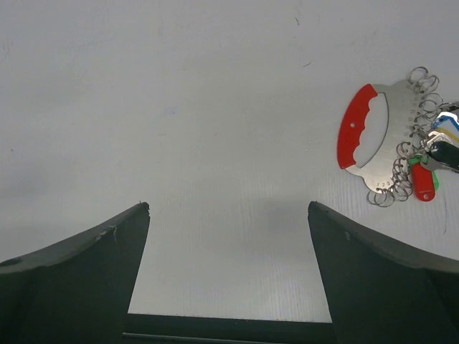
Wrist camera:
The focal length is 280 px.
[request] If this photo were rotated a quarter turn clockwise, would the red grip at [356, 127] end up below or above the keys at [436, 151]?
[reply] above
[request] Which appears later when sweeping across the photo from right to left, the red grip at [356, 127] or the keys at [436, 151]?
[reply] the red grip
